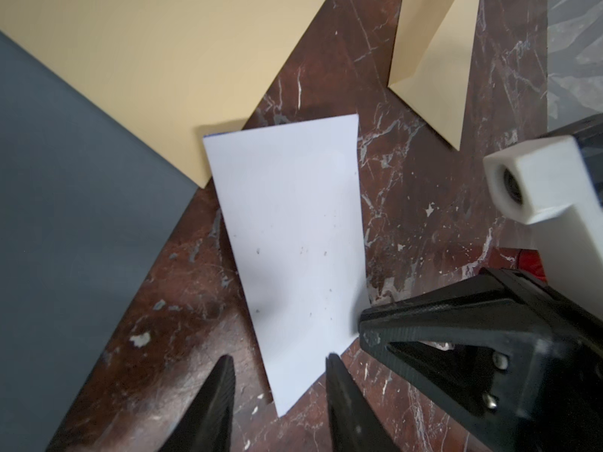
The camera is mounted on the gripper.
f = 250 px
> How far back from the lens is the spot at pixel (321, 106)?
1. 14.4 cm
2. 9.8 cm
1
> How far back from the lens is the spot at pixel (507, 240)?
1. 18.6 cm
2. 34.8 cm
2
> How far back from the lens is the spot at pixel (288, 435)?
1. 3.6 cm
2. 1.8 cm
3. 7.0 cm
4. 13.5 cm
4
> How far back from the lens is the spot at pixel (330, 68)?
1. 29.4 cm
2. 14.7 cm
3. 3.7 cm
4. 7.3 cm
2
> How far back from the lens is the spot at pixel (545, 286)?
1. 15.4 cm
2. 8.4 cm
1
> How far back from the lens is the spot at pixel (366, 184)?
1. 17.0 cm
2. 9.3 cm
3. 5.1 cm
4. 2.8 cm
1
